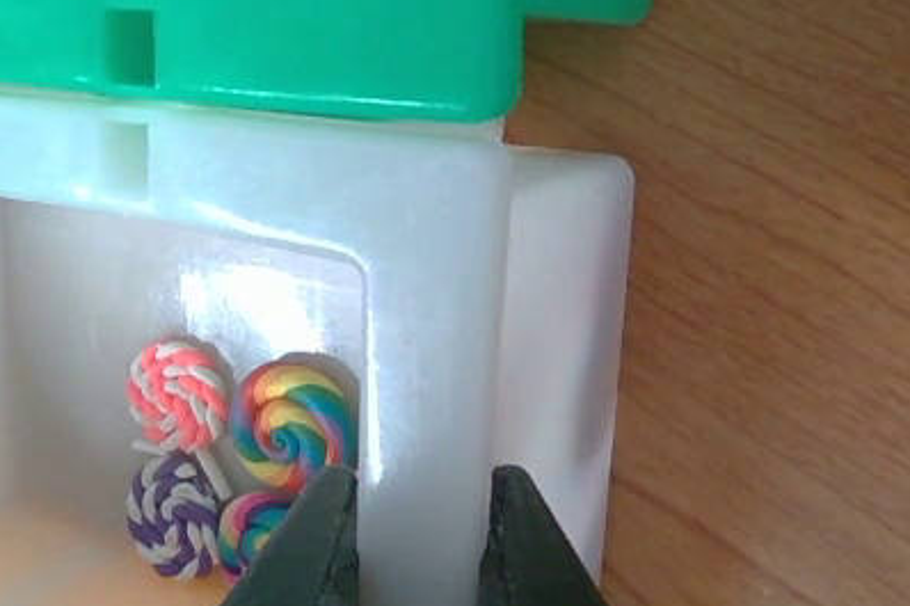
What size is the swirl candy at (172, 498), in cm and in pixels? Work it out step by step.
True size ≈ 2.7 cm
Opposite edges: (172, 451), (172, 577)
Size in the image = 577 − 451 = 126 px
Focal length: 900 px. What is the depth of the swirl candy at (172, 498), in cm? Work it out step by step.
Distance from the camera = focal length × true size / size in the image = 900 × 2.7 / 126 = 19.3 cm
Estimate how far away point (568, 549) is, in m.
0.068
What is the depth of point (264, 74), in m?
0.073
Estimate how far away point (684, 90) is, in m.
0.131
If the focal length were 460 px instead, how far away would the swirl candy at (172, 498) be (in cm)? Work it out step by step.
Distance from the camera = focal length × true size / size in the image = 460 × 2.7 / 126 = 9.9 cm
